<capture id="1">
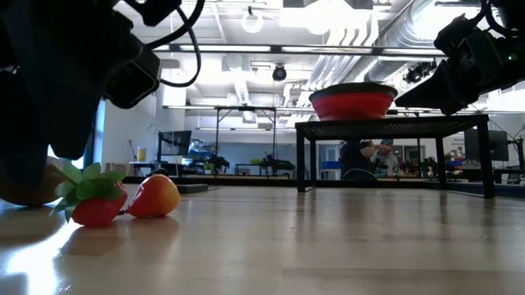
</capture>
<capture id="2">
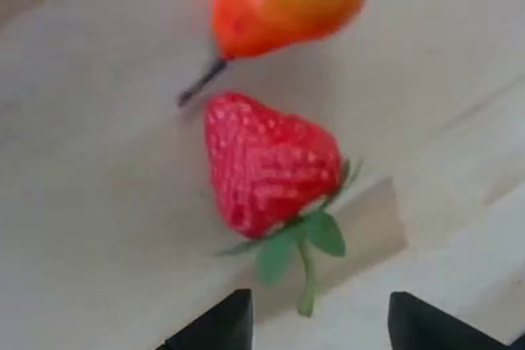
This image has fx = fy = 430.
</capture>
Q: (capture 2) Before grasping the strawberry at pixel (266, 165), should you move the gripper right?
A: Nope.
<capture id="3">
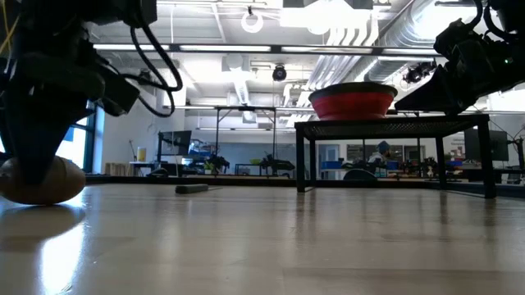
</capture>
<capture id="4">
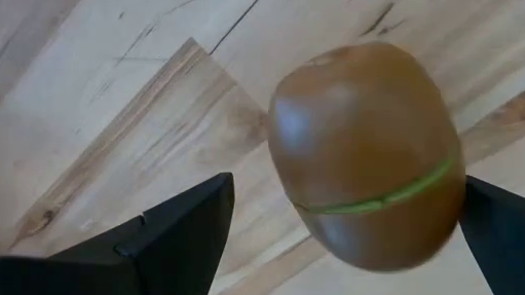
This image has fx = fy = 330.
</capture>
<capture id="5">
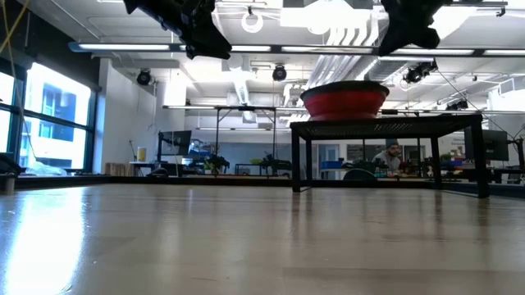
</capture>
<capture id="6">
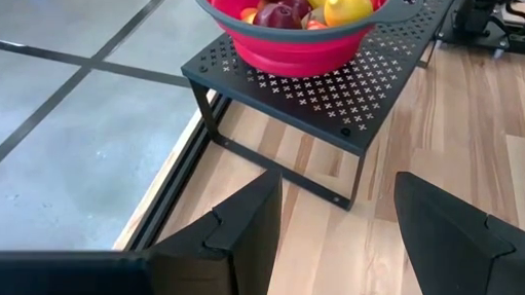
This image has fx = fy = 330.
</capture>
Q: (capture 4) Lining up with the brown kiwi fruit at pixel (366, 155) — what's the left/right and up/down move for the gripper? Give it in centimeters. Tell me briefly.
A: You'd go 0.4 cm to the right and 2.2 cm up.
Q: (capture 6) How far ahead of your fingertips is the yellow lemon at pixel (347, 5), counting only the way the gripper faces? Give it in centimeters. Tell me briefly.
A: 21.2 cm ahead.
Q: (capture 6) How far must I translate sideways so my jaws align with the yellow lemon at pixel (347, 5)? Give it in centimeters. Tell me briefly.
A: 2.1 cm to the right, approximately.
